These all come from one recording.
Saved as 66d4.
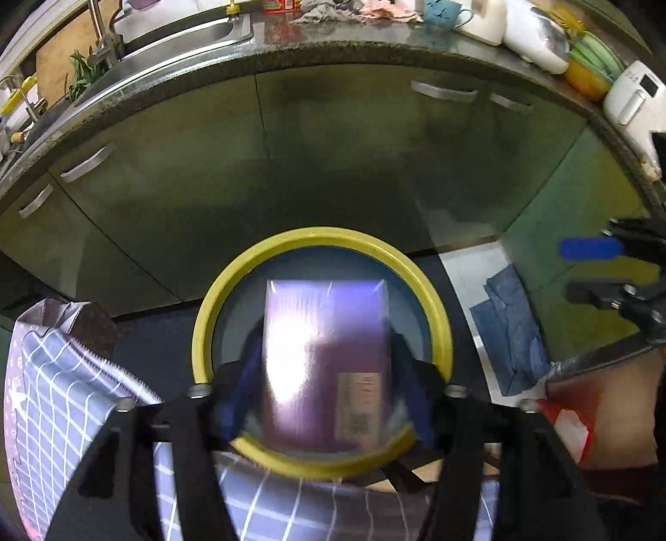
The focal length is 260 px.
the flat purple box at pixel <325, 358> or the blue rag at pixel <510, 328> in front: The flat purple box
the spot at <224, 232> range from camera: 22.2 in
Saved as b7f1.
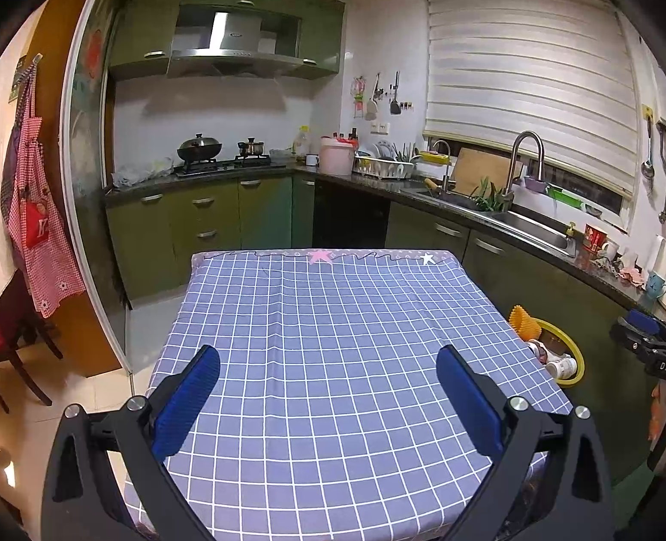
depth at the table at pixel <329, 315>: 17.0 in
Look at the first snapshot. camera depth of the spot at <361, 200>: 23.4 in
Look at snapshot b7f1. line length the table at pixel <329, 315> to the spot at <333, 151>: 48.3 in
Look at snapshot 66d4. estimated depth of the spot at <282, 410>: 3.8 in
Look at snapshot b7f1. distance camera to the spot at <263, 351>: 13.6 in
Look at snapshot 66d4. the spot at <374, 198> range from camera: 23.4 in
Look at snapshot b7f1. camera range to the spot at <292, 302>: 18.0 in
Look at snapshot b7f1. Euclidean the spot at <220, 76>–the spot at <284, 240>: 57.7 in
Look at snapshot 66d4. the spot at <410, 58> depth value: 11.2 in
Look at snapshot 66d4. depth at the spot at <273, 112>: 13.3 in
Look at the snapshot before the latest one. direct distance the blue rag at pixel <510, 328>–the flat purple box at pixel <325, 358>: 42.2 in
